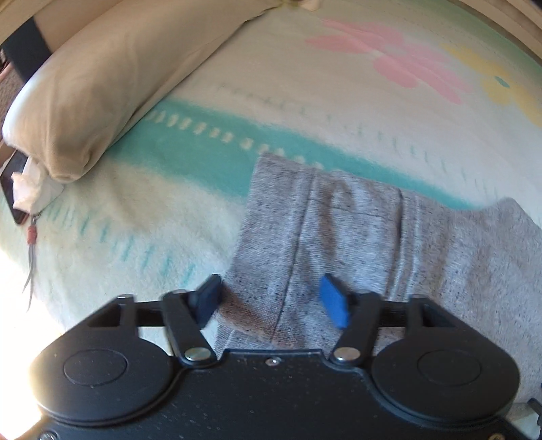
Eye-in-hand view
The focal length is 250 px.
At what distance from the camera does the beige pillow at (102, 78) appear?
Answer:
15.7 centimeters
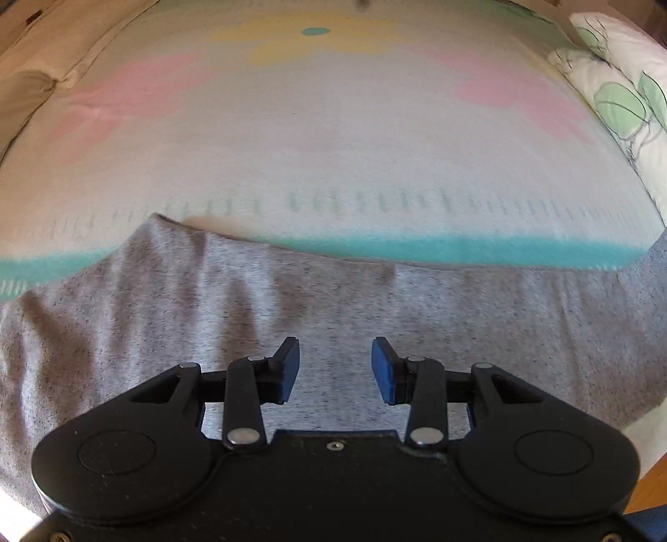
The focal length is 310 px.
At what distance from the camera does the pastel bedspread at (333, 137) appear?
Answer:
27.9 centimeters
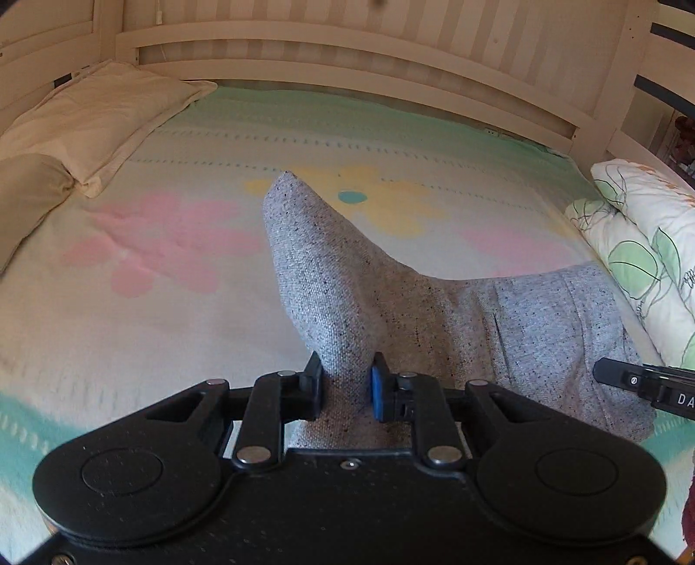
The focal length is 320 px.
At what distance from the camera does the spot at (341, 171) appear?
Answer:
55.6 centimeters
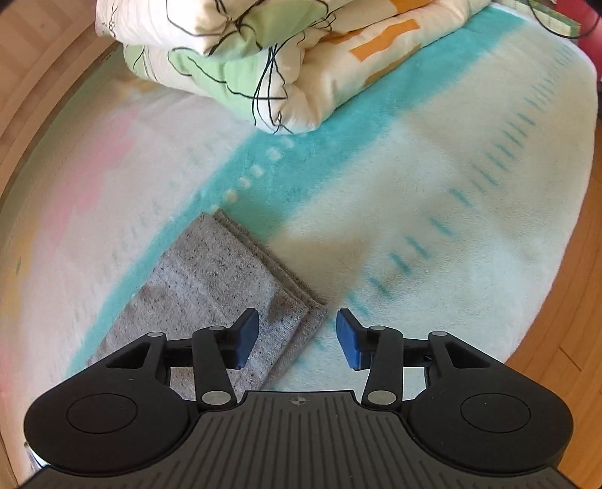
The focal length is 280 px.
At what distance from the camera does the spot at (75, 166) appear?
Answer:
43.0 centimeters
